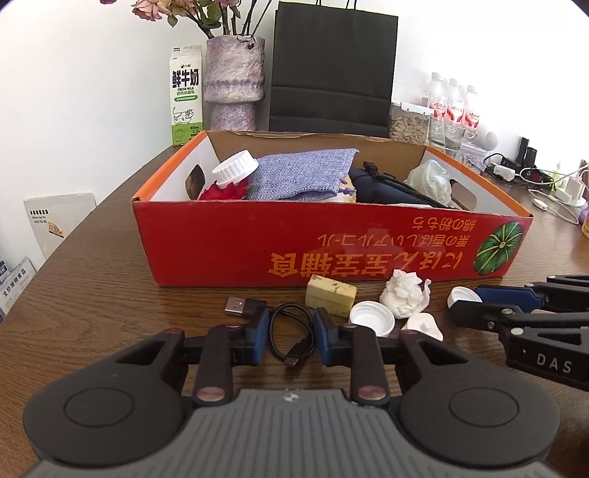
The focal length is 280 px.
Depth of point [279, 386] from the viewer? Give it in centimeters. 13.5 centimeters
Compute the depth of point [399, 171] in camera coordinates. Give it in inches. 15.1 inches
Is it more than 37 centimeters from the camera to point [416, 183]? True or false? false
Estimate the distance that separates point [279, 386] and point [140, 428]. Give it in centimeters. 10.4 centimeters
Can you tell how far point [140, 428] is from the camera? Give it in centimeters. 4.2 centimeters
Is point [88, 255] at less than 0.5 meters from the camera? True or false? true
